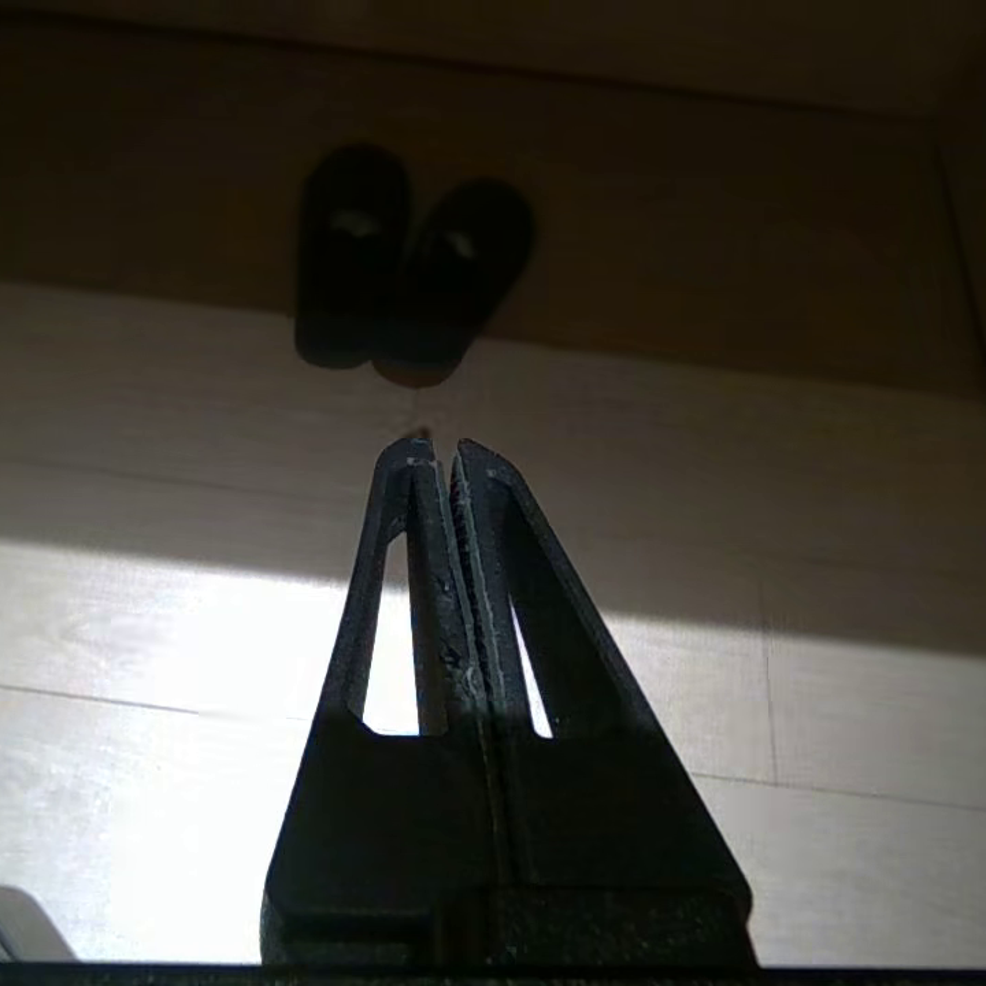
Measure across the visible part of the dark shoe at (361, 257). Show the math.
Real size ~ 10.0 cm
Edges: (299, 251), (400, 261)
Size in pixels = sqrt((400 - 299)**2 + (261 - 251)**2) = 101 px
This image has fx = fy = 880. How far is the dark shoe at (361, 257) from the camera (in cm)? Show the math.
Distance from the camera = focal length * real size / size in pixels = 880 * 10.0 / 101 = 87.1 cm
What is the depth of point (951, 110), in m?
0.96
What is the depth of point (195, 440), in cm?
78.9
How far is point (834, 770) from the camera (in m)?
0.68
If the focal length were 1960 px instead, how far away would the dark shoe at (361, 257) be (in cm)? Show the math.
Distance from the camera = focal length * real size / size in pixels = 1960 * 10.0 / 101 = 194.1 cm
